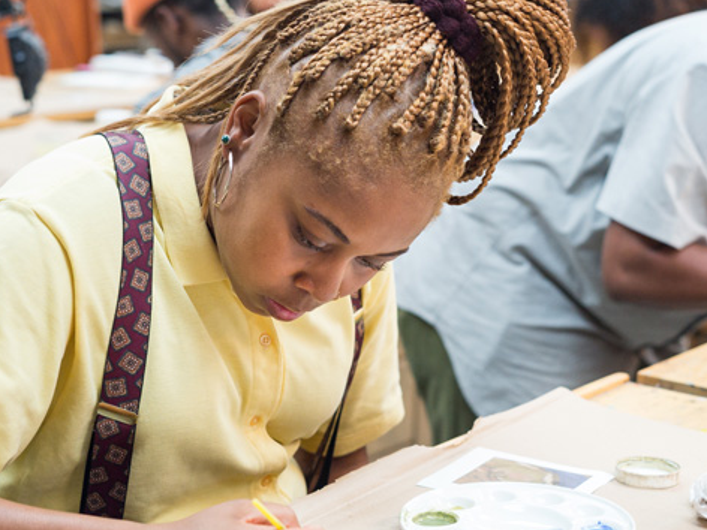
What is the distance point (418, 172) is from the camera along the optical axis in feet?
3.71

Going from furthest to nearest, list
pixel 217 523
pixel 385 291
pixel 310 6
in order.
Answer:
1. pixel 385 291
2. pixel 310 6
3. pixel 217 523

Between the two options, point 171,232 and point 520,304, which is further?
point 520,304

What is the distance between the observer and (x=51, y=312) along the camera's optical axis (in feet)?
3.68

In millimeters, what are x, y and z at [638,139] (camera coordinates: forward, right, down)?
(2050, 459, -201)

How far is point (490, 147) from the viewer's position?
48.6 inches

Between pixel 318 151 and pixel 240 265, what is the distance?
6.0 inches

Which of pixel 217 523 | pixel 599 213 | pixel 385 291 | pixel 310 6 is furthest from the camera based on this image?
pixel 599 213

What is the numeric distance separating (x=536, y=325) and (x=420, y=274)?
0.84ft

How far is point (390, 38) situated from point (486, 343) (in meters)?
1.19

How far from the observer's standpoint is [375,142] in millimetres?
1104

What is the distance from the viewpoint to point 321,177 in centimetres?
111

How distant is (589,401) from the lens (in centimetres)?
160

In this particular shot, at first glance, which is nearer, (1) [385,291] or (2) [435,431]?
(1) [385,291]

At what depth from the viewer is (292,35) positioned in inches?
47.4

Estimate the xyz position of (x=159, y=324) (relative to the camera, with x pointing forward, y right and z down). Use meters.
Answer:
(1.21, -0.18, 0.06)

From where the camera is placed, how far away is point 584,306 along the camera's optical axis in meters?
2.23

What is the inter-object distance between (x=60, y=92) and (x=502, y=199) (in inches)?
96.6

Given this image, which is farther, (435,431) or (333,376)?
(435,431)

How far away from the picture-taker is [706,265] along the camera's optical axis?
6.73 ft

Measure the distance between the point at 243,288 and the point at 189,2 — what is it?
2.33m

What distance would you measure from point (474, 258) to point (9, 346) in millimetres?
1316

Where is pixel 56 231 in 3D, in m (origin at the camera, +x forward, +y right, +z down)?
(1.13, -0.26, -0.03)
